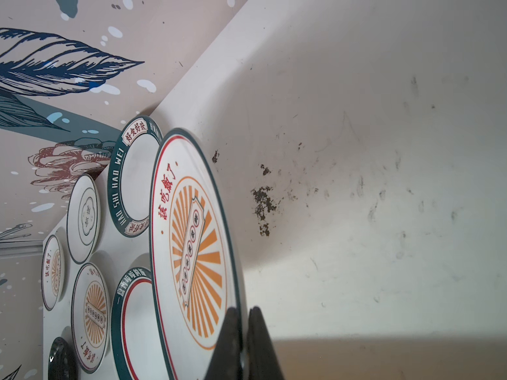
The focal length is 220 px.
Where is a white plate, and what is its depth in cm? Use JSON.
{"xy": [82, 216], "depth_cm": 50.1}
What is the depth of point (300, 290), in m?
0.191
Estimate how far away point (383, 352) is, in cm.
15.3
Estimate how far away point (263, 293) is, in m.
0.213
